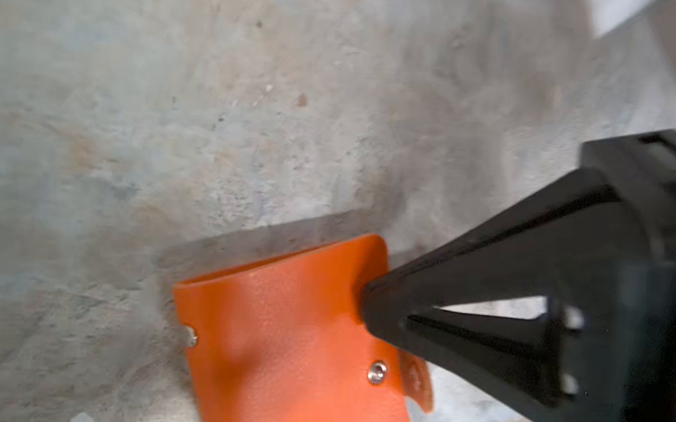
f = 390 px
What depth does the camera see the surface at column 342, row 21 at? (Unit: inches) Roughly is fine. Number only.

6

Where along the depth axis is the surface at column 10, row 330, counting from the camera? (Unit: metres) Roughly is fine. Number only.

0.10

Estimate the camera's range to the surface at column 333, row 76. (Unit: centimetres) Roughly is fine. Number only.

14

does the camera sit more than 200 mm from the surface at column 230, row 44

No

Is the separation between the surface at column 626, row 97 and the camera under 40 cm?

Yes

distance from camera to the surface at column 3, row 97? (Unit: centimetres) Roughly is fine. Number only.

10

